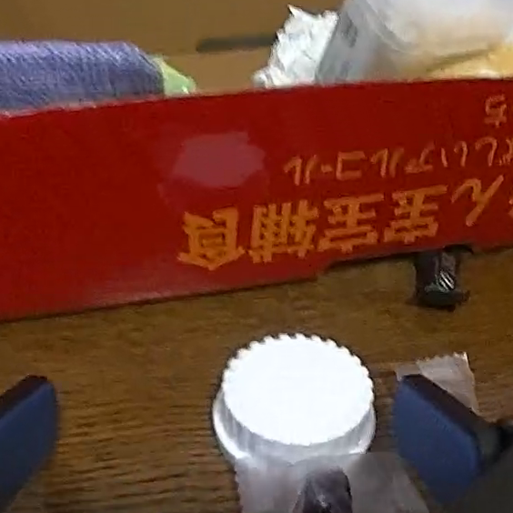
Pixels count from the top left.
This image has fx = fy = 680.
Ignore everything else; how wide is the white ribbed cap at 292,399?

To fit around the white ribbed cap at 292,399, the fingers should spread 1.5 in.

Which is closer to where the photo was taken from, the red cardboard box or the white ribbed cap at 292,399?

Between the red cardboard box and the white ribbed cap at 292,399, the lens is nearest to the white ribbed cap.

